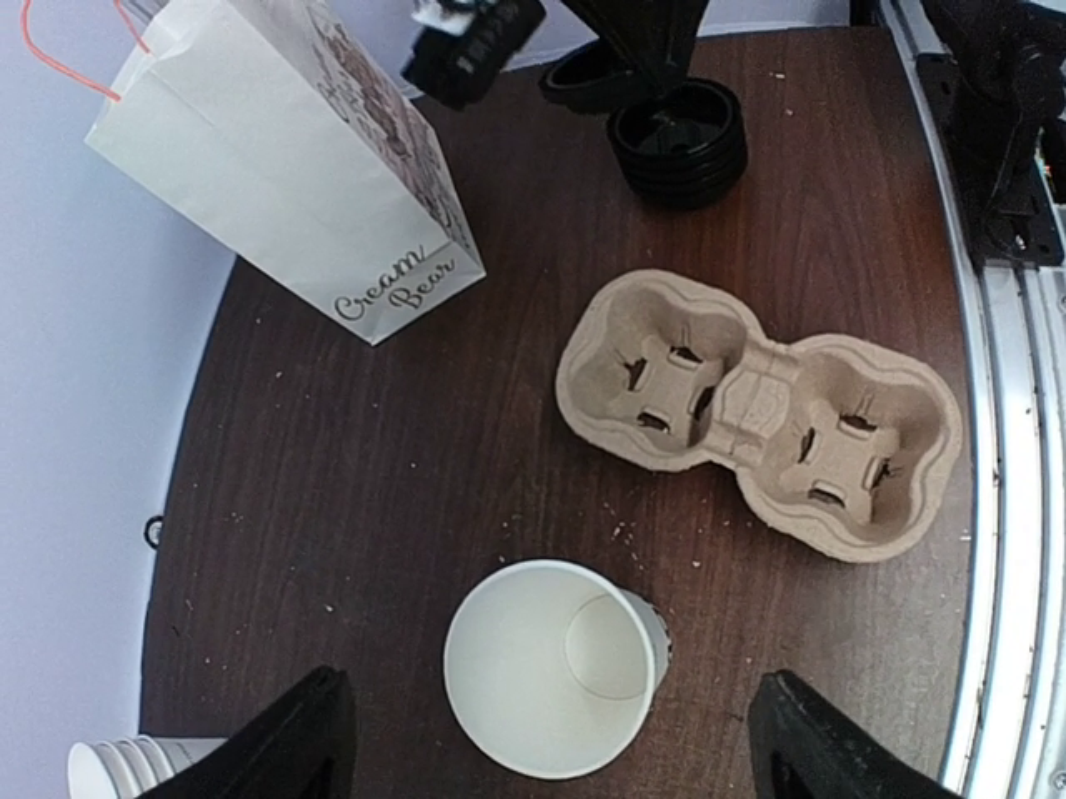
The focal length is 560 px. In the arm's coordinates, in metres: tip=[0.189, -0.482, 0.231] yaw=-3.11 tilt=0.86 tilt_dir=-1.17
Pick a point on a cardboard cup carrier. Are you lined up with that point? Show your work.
Cardboard cup carrier: pixel (838, 431)
Spot straight below the gripper: (709, 644)
Gap right in the picture ≈ 0.081 m
Gap up in the picture ≈ 0.108 m
Picture right, in the arm's axes = (cos(yaw), sin(yaw)) = (cos(-3.11), sin(-3.11)) = (-1.000, -0.032)
Picture up, in the arm's axes = (-sin(yaw), cos(yaw)) = (0.032, -1.000)
Move = gap right × picture right + gap up × picture up = 0.081 × (-1.000, -0.032) + 0.108 × (0.032, -1.000) = (-0.078, -0.111) m
Goal = tip + move = (0.189, -0.482) + (-0.078, -0.111) = (0.111, -0.593) m
Distance to move = √((-0.078)² + (-0.111)²) = 0.136 m
Lined up (within 0.02 m)? 0.136 ≥ 0.02, so no
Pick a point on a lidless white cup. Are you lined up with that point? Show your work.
Lidless white cup: pixel (557, 656)
Spot straight below the gripper: (709, 644)
Gap right in the picture ≈ -0.082 m
Gap up in the picture ≈ -0.004 m
Picture right, in the arm's axes = (cos(yaw), sin(yaw)) = (cos(-3.11), sin(-3.11)) = (-1.000, -0.032)
Picture up, in the arm's axes = (-sin(yaw), cos(yaw)) = (0.032, -1.000)
Move = gap right × picture right + gap up × picture up = -0.082 × (-1.000, -0.032) + (-0.004) × (0.032, -1.000) = (0.082, 0.007) m
Goal = tip + move = (0.189, -0.482) + (0.082, 0.007) = (0.271, -0.475) m
Distance to move = √(0.082² + 0.007²) = 0.082 m
Lined up (within 0.02 m)? 0.082 ≥ 0.02, so no
